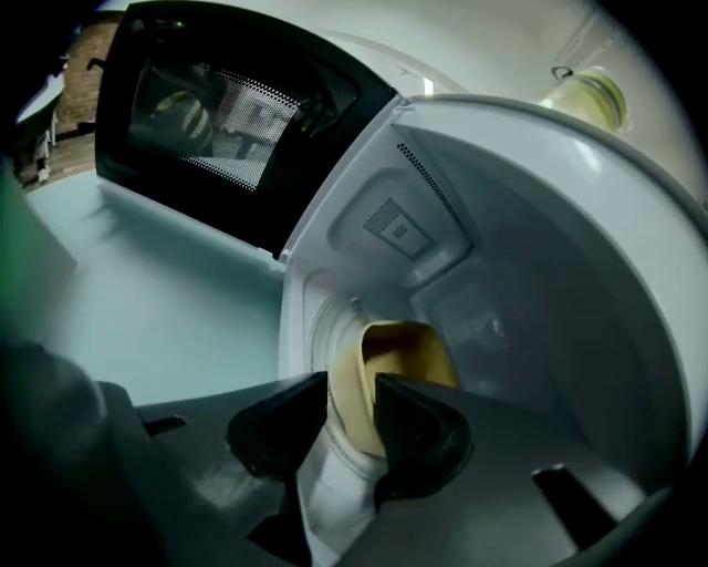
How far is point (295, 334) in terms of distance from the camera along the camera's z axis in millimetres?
163

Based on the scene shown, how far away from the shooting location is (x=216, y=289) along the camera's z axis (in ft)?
0.536

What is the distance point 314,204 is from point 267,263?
124mm

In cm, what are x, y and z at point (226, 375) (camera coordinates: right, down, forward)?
(-12.5, 8.6, 12.7)

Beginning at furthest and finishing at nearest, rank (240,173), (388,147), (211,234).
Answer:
(211,234), (240,173), (388,147)

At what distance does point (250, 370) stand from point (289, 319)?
2.69 inches

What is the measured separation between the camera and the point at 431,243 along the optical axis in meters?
0.251

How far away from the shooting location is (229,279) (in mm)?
181

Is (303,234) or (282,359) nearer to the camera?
(282,359)

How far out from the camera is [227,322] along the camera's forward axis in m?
0.155

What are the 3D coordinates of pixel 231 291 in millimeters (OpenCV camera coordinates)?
(-149, 5, 176)

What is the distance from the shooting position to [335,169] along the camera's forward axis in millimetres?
139

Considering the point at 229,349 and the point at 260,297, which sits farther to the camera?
the point at 260,297

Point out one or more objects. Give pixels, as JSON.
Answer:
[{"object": "yellow container", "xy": [404, 348]}]

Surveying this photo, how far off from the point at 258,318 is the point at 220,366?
0.227 feet

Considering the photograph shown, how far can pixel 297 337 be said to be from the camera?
0.163 meters

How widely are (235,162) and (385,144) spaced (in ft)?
0.524

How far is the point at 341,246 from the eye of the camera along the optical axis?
8.43 inches
